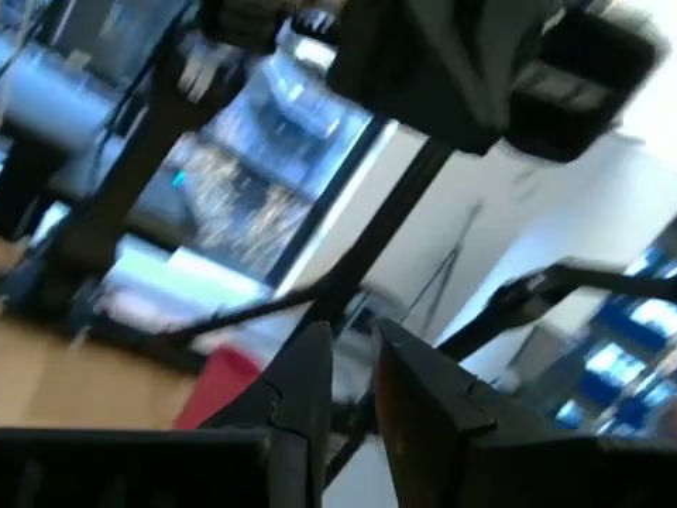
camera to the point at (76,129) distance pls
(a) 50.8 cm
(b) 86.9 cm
b
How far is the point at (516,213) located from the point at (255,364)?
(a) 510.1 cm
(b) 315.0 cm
b
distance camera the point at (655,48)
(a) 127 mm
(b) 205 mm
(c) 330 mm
b
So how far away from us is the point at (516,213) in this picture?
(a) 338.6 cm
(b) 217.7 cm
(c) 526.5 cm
a
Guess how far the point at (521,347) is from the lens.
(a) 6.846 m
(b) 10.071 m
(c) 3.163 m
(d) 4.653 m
c
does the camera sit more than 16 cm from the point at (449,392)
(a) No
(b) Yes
a
